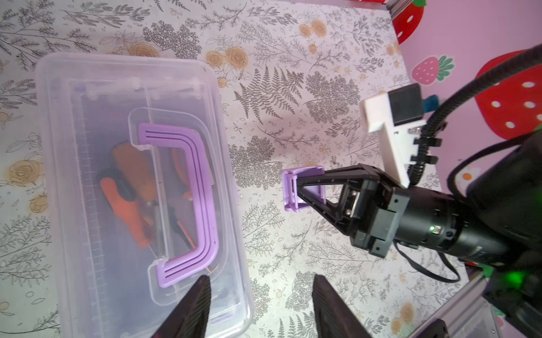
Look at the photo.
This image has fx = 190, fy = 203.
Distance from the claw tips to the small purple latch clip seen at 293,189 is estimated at 0.144 m.
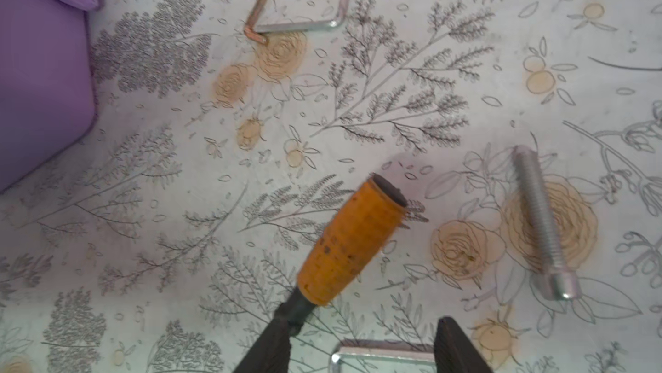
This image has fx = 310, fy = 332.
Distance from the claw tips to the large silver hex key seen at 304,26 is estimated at 0.175 m.
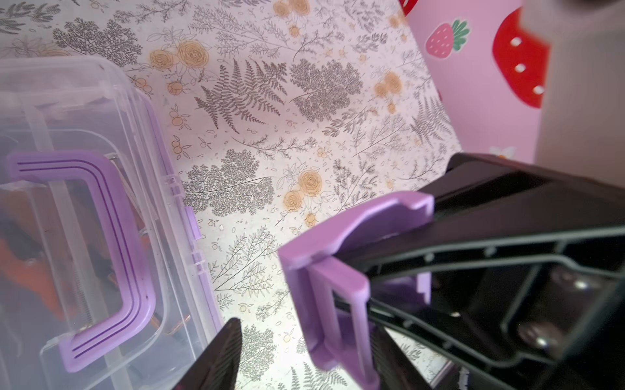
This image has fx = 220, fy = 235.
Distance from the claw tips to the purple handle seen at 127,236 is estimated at 0.136 m.
